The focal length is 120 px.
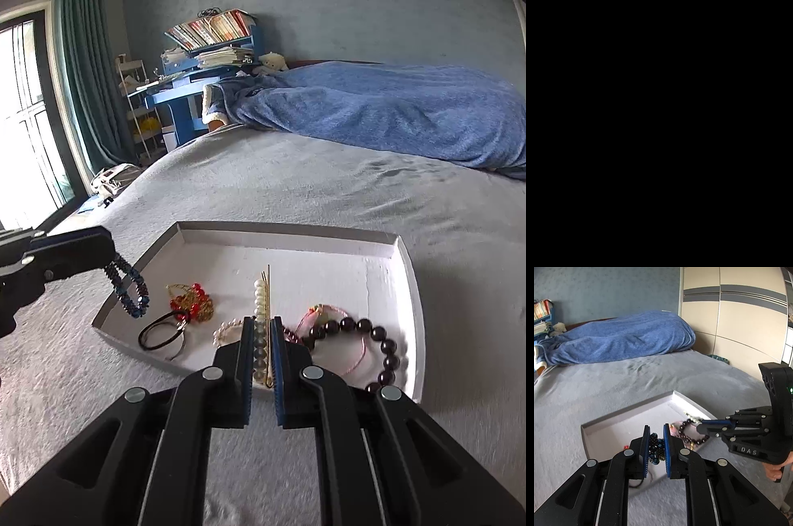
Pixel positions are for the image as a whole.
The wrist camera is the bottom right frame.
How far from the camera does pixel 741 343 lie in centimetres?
109.3

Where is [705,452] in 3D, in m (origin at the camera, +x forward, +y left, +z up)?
(0.244, -0.095, -0.124)

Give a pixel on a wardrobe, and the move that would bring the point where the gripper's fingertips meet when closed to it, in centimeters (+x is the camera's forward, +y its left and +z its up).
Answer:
(747,316), offset (76.5, -93.8, 90.6)

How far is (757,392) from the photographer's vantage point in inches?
19.56

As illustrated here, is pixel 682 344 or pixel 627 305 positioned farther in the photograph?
pixel 627 305

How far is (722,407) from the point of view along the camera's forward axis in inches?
15.35

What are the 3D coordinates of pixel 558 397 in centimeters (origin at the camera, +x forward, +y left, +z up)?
(36.8, 42.8, 0.0)

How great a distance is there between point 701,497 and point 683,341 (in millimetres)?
1057

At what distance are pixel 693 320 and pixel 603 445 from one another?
1950mm

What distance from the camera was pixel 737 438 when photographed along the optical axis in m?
0.12

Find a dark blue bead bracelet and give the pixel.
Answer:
[656,449]

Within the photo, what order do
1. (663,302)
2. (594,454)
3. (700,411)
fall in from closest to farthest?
(594,454), (700,411), (663,302)

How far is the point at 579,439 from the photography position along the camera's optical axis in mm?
237

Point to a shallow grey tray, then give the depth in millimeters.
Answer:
(609, 424), 285 millimeters

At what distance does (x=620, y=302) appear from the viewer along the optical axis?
4.025 feet

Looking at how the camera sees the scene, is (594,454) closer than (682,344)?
Yes

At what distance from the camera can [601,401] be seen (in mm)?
379

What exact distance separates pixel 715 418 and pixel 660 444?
226 millimetres

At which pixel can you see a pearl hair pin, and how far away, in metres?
(692, 418), 0.323 metres

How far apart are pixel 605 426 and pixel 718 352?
1582 millimetres

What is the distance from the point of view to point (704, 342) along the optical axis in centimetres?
157.1
